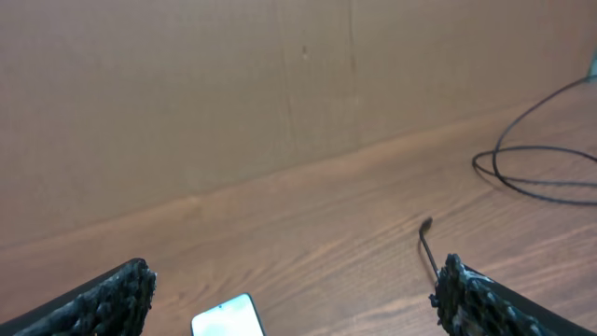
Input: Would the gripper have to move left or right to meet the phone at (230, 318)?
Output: It's left for the phone at (230, 318).
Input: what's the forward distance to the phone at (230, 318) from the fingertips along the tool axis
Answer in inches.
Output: 6.5 inches along the approach axis.
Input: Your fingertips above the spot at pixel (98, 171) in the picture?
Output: No.
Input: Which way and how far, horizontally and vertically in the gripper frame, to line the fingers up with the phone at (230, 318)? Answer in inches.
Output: The gripper should go 3.1 inches left and 9.3 inches down.
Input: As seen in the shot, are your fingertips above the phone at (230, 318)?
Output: Yes.
